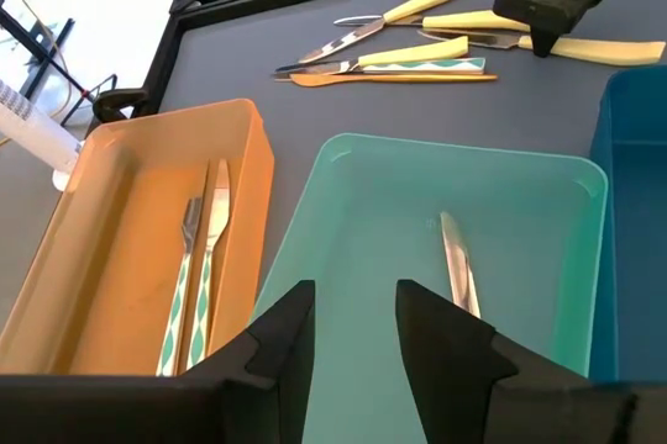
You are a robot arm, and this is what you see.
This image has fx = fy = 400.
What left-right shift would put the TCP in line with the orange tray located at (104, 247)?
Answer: Left by 0.225 m.
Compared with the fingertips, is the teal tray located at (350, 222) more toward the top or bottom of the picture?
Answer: Top.
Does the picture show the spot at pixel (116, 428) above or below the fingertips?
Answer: Below.
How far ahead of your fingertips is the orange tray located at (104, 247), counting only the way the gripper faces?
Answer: About 0.272 m.
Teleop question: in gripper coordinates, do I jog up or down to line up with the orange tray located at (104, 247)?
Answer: Down.
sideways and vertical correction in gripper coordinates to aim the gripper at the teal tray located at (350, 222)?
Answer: Right by 0.017 m, down by 0.058 m.
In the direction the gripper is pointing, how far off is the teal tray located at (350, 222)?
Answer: About 0.225 m.
